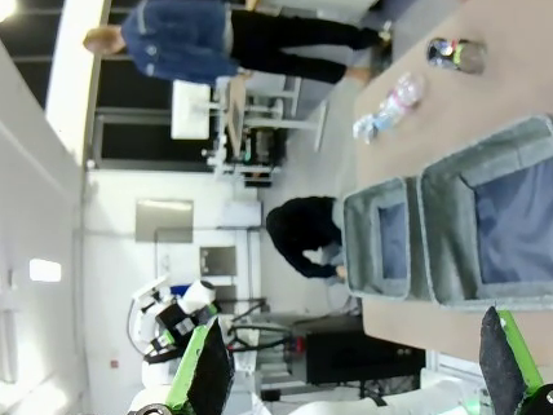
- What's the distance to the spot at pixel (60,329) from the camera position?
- 4.8 meters
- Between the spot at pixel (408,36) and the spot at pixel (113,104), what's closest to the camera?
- the spot at pixel (408,36)
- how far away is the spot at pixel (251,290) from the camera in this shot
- 6.5 meters
